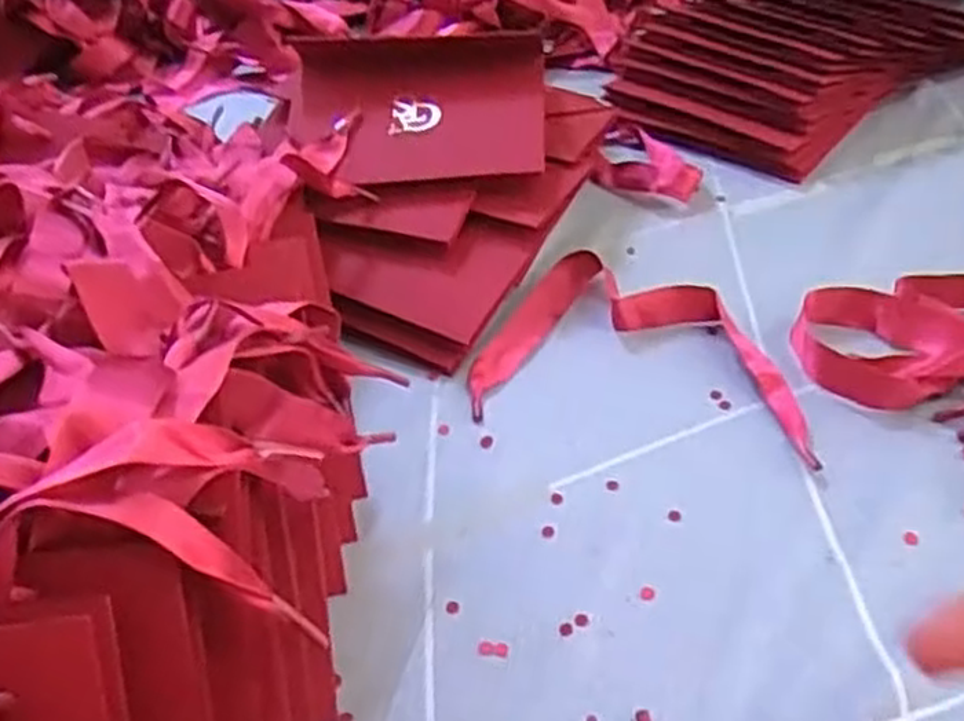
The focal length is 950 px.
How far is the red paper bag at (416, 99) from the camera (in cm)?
52.4
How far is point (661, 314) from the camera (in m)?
0.433
